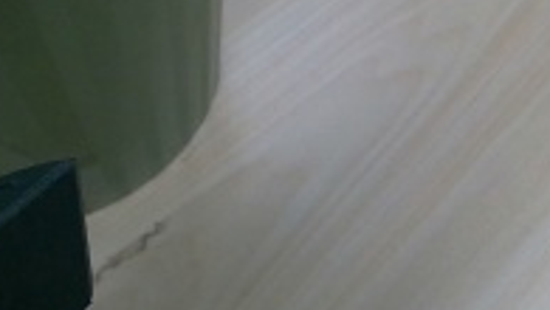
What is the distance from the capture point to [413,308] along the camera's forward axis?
0.237 m

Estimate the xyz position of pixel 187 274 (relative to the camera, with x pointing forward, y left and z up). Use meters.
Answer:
(0.245, 0.034, -0.047)

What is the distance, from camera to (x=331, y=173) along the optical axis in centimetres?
26.7

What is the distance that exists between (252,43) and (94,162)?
0.111 metres

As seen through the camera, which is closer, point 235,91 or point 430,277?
point 430,277

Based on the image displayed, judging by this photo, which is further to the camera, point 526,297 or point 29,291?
point 526,297

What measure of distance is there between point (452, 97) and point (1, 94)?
197 mm

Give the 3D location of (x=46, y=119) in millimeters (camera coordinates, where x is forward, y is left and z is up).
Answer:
(193, 69, 11)

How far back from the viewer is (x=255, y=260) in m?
0.248

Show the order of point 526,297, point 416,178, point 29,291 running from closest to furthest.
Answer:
1. point 29,291
2. point 526,297
3. point 416,178

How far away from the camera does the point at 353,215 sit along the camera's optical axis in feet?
0.844

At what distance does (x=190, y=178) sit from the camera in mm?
266

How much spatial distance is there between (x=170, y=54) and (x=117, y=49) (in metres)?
0.028

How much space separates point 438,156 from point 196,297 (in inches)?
4.77

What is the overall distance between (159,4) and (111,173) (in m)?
0.078

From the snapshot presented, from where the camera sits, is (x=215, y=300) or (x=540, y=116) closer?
(x=215, y=300)

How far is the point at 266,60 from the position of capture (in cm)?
29.9

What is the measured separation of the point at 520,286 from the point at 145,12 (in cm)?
17.7

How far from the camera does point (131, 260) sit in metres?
0.247

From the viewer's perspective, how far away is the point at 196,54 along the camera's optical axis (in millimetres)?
233

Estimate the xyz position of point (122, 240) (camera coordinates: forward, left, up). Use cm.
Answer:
(25.2, 6.0, -3.4)

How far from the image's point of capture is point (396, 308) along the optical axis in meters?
0.237

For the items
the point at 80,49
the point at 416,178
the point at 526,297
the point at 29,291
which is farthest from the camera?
the point at 416,178
